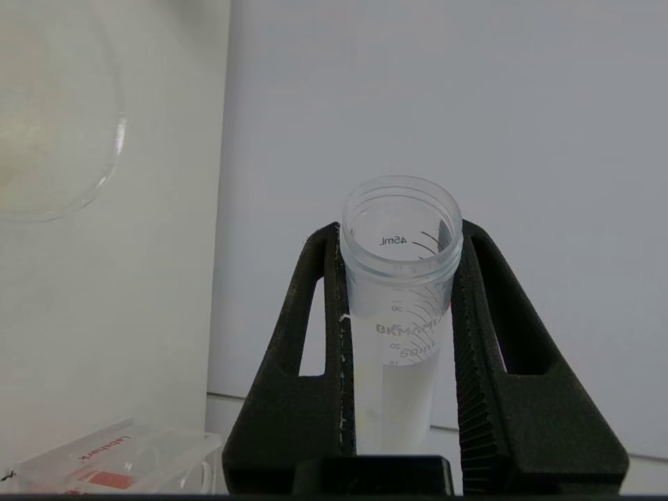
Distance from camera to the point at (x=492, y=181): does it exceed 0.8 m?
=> no
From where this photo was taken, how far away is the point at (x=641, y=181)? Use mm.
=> about 320 mm
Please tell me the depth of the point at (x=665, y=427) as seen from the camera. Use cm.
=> about 30.9 cm
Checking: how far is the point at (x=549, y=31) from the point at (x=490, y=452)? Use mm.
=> about 354 mm
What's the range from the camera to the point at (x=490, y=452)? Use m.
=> about 0.097 m
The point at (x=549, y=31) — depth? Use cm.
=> about 34.4 cm
